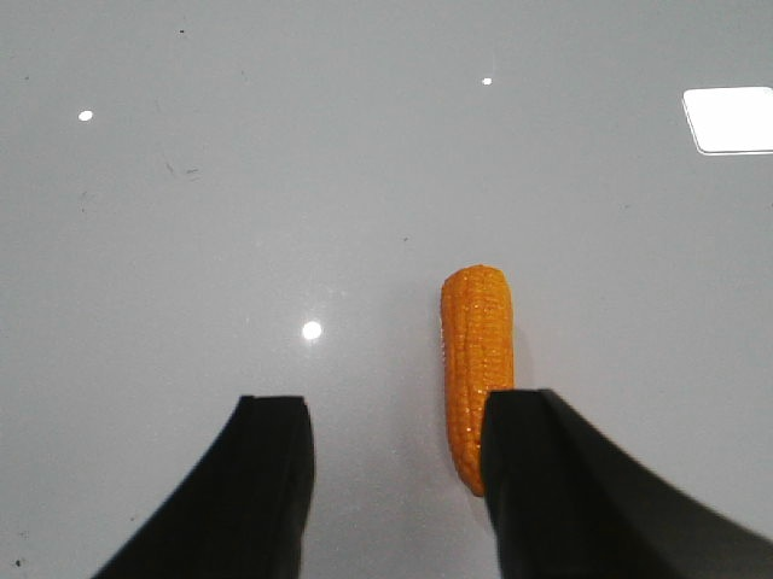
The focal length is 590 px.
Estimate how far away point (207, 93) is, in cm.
56.5
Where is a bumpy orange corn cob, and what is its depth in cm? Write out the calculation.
Location: (476, 306)
Edge pixels: (475, 265), (481, 495)
Size in pixels = √((481 − 475)² + (495 − 265)²) = 230 px
True size ≈ 13.2 cm
Distance = focal length × true size / size in pixels = 590 × 13.2 / 230 = 33.9 cm
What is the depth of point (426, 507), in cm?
33.0
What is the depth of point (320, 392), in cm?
37.6
